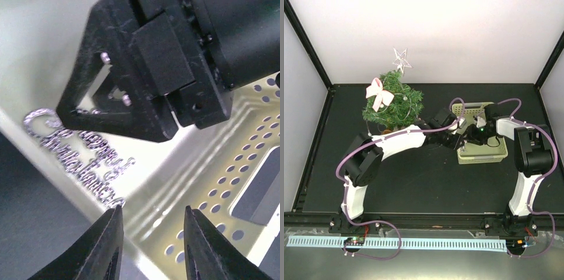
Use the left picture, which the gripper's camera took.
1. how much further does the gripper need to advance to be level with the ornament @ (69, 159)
roughly 7.6 centimeters
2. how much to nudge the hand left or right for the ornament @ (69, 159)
6.5 centimeters to the left
